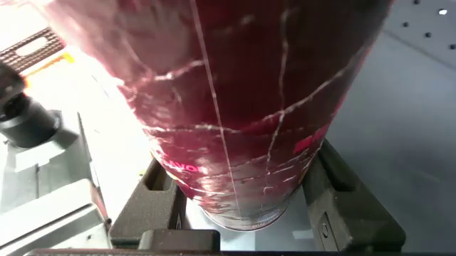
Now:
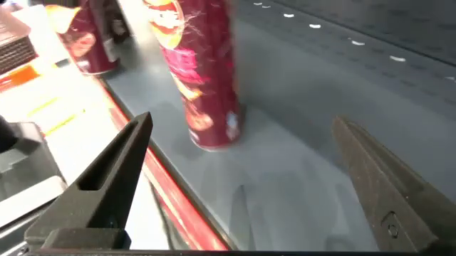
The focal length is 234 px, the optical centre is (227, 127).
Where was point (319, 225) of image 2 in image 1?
out of view
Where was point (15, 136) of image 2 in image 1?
[54, 127]
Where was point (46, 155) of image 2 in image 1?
[82, 150]
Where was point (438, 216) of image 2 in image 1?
on the gripper
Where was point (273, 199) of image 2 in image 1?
out of view
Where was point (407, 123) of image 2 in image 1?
out of view
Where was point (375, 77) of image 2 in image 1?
out of view
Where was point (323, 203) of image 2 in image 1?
out of view
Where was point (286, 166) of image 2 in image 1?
out of view
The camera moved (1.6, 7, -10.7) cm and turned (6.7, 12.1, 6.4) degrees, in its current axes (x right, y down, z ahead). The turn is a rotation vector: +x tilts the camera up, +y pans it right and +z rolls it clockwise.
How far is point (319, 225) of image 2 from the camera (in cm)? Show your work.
In image 1: out of view, so can't triangulate
Depth ≈ 22.4 cm
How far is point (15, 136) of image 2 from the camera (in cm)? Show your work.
In image 1: (54, 127)
Lens distortion: small
Corrected for the turn = (54, 127) rotated by (-6.7, -12.1, -6.4) degrees = (-38, 185)
Parallax in x = -38 - 15 = -53 px
Pixels from centre = -38 - 227 = -265 px
Depth = (focal length × move right - pixels from centre × move ahead) / parallax = (234 × 1.6 - (-265) × (-10.7)) / (-53) = (374.4 - 2835.5) / (-53) = -2461.1 / (-53) = 46.4 cm
